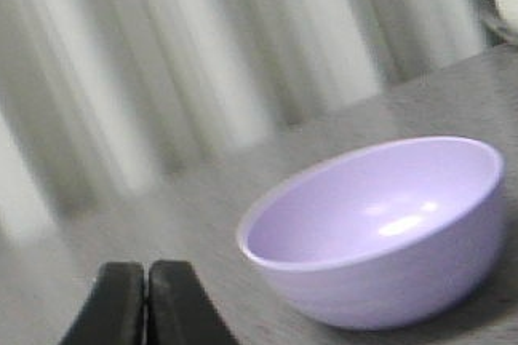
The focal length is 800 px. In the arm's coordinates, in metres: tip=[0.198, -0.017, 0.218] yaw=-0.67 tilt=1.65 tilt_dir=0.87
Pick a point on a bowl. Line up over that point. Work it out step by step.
Bowl: at (363, 222)
Where the gripper would land: below the image
Offset right in the image ≈ 0.074 m
Offset up in the image ≈ 0.311 m
Image right, in the arm's axes = (cos(yaw), sin(yaw)) = (cos(-0.67), sin(-0.67)) = (0.784, -0.621)
Image up, in the arm's axes = (-sin(yaw), cos(yaw)) = (0.621, 0.784)
Move = offset right × image right + offset up × image up = 0.074 × (0.784, -0.621) + 0.311 × (0.621, 0.784) = (0.251, 0.198) m
Goal = tip + move = (0.198, -0.017) + (0.251, 0.198) = (0.449, 0.181) m
Distance to move = √(0.251² + 0.198²) = 0.320 m
Lined up already (within 0.02 m)? 0.320 ≥ 0.02, so no
